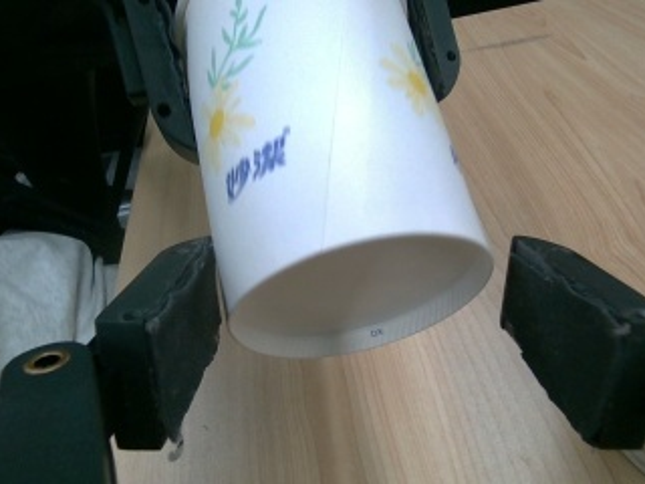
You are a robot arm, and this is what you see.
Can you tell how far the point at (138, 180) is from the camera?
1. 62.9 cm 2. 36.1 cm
2.
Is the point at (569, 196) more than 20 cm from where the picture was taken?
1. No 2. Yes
2.
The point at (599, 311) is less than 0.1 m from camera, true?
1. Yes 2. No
1.
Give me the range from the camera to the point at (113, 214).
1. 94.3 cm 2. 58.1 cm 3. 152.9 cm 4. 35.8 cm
4.
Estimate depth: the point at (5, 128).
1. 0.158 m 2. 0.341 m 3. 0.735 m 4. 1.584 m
2.
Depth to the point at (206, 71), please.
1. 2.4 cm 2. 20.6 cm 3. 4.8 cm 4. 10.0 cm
4.
